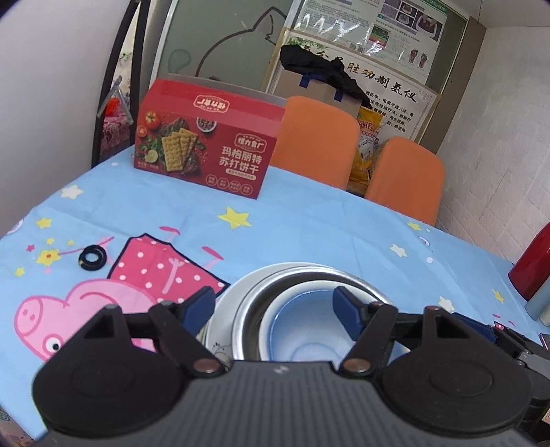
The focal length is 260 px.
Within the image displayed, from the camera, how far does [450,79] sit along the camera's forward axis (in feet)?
3.504

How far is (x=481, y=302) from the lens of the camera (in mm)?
384

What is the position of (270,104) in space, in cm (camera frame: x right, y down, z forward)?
(-2.1, -19.5, 36.8)

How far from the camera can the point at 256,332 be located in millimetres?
154

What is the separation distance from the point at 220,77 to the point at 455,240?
140.6 centimetres

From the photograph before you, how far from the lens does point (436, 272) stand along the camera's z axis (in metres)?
0.414

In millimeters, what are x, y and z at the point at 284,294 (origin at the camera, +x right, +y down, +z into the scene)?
(0, 48, 183)

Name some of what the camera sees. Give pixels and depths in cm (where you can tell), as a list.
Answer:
- white flowered plate [220, 323]: 17.1 cm
- small black ring [92, 256]
- red cracker box [203, 154]: 37.1 cm
- steel bowl [250, 309]: 16.7 cm
- red thermos [532, 268]

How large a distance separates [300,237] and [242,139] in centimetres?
16.8

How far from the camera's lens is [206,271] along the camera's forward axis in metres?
0.260

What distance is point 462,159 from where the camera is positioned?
1.067m

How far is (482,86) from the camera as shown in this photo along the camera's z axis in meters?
0.907

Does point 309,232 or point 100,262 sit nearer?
point 100,262

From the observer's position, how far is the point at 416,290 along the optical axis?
1.154 ft

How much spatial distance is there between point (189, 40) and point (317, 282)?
159.6 cm

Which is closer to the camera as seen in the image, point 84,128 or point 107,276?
point 107,276

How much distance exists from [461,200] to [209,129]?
1179 mm
